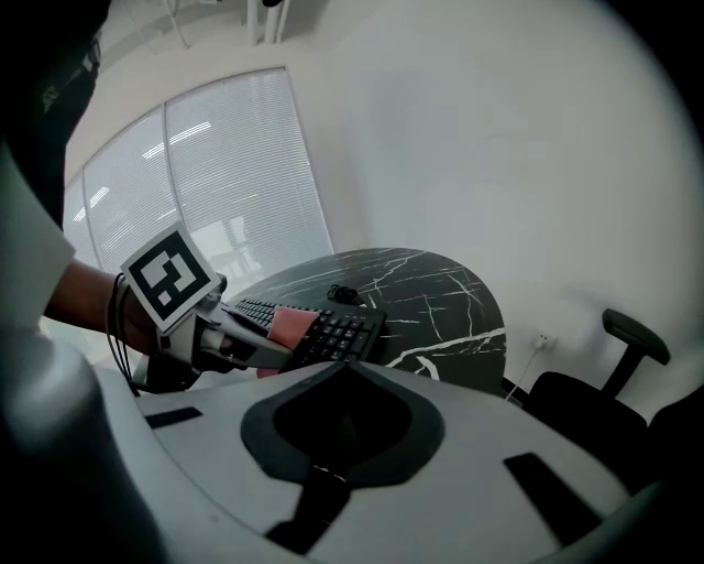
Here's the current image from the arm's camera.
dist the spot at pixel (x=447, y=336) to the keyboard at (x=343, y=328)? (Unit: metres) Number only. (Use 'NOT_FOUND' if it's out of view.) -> 0.144
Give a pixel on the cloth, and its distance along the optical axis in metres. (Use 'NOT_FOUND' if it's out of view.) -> (x=292, y=326), 0.199 metres
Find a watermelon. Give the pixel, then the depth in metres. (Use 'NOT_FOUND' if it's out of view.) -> NOT_FOUND
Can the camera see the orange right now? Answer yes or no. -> no
